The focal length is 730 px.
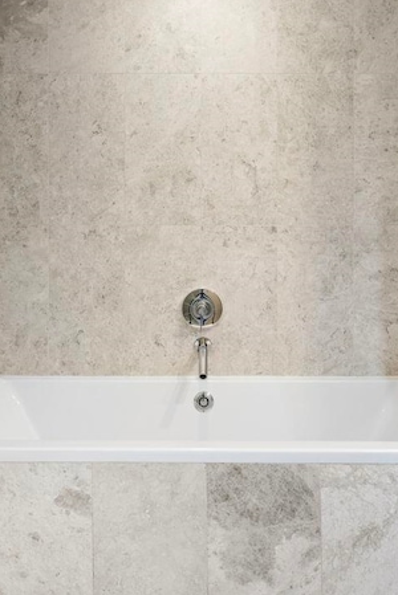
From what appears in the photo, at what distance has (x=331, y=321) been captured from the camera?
299 cm

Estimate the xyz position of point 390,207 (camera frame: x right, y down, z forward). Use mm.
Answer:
(786, -374, 2946)

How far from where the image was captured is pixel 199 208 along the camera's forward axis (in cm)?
295

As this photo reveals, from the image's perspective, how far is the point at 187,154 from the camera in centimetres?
292

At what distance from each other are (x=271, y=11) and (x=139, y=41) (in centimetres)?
55

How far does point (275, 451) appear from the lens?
78.9 inches

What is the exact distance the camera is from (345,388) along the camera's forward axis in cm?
299

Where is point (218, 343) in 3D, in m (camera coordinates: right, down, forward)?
(0.08, 0.18, 3.01)

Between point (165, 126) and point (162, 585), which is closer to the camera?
point (162, 585)

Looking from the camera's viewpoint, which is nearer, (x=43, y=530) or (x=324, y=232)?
(x=43, y=530)

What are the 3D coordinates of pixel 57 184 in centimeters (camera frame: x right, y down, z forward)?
(-58, -47, 295)

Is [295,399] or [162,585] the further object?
[295,399]

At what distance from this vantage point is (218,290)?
117 inches

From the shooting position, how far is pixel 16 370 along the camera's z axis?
3.04m

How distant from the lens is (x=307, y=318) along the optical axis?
299cm

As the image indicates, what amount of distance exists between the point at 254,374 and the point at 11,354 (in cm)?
100

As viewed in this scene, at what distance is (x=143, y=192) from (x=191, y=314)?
21.0 inches

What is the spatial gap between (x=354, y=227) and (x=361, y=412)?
756mm

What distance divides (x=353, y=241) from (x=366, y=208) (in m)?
0.15

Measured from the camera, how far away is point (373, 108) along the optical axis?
2908mm

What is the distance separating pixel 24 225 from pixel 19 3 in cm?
91
